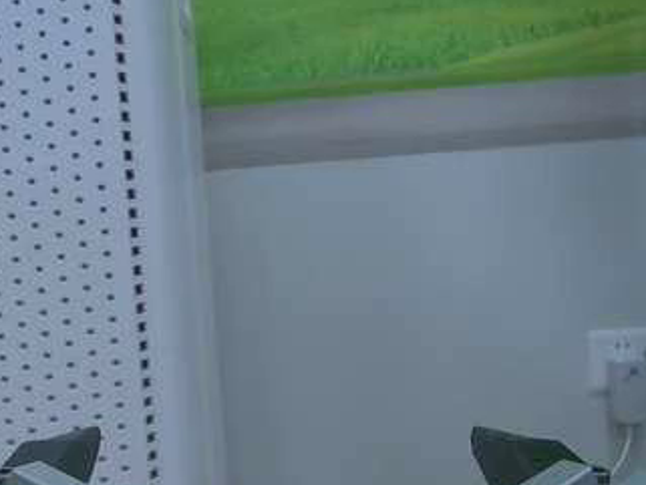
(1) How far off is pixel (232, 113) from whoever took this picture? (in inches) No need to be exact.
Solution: 42 in.
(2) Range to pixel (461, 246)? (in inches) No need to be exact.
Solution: 43 in.
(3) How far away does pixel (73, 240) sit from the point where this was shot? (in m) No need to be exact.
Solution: 0.56 m.
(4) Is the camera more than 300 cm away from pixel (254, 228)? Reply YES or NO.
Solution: NO.
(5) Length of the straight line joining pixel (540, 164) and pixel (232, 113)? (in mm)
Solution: 419 mm.
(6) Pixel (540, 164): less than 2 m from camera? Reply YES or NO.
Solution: YES.
